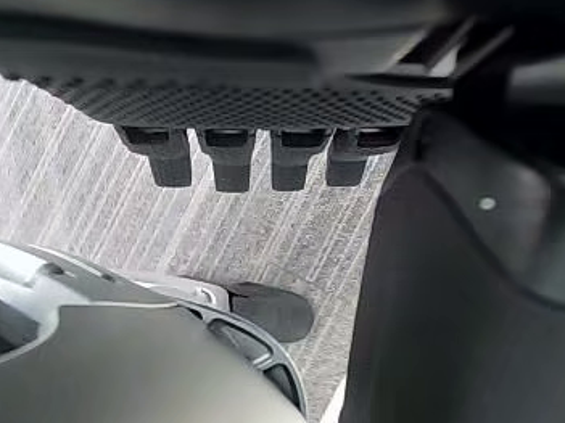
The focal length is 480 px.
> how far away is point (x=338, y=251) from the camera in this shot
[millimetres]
Approx. 599 mm.
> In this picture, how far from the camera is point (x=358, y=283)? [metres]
Approx. 0.599 m.
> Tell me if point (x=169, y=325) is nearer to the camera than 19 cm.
Yes.
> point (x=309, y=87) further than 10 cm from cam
No.
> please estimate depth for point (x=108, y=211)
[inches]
Approx. 22.9 in.
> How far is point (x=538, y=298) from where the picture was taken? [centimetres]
Approx. 4.6 cm.
